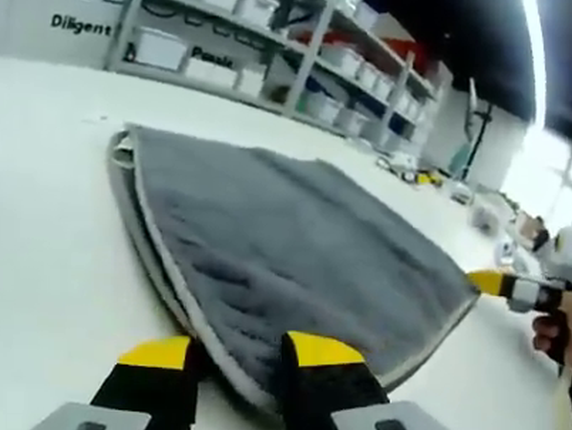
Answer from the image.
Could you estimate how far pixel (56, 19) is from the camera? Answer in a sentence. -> Its depth is about 1.46 meters.
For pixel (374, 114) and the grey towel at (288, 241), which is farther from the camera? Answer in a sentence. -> It's pixel (374, 114).
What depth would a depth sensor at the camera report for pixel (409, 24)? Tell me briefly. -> 3.62 meters.
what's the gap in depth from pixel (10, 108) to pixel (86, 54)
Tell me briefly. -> 1.56 meters.
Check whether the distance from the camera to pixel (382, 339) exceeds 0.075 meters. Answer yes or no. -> Yes.
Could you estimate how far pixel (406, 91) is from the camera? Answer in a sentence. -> Pixel (406, 91) sits about 3.57 meters away.
